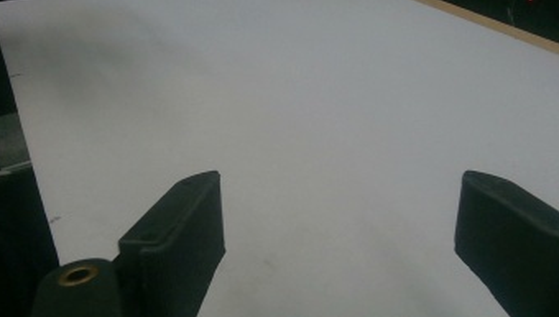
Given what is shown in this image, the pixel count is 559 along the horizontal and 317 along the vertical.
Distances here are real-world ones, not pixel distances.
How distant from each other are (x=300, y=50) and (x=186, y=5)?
0.623 feet

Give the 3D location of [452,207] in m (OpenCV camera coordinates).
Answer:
(0.108, 0.031, 0.214)

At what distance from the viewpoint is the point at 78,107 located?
0.292 metres

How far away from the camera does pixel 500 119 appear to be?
0.948 feet

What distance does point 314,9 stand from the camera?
1.594 ft

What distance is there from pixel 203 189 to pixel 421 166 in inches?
7.74

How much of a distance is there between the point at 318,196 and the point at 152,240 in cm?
16.3

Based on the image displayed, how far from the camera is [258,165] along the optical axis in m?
0.243

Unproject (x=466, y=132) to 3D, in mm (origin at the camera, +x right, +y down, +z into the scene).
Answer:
(148, -21, 274)

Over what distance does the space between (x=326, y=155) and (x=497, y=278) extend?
17.7 centimetres

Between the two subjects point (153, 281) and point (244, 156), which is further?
point (244, 156)

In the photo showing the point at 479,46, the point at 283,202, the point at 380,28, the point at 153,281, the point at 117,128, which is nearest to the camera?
the point at 153,281

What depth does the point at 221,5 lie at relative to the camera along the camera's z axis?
1.588ft

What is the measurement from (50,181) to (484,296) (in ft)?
0.841

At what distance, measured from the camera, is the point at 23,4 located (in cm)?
46.1

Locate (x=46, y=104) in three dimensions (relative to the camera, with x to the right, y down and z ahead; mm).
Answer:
(-183, -43, 295)

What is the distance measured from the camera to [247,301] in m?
0.168

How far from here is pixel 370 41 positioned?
0.407 meters

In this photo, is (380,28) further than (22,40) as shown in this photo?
Yes

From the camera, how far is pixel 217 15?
45.6 centimetres

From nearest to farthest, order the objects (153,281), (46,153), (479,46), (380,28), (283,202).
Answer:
(153,281)
(283,202)
(46,153)
(479,46)
(380,28)

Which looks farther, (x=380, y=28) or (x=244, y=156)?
(x=380, y=28)

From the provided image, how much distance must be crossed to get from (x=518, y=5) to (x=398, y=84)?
5.318ft
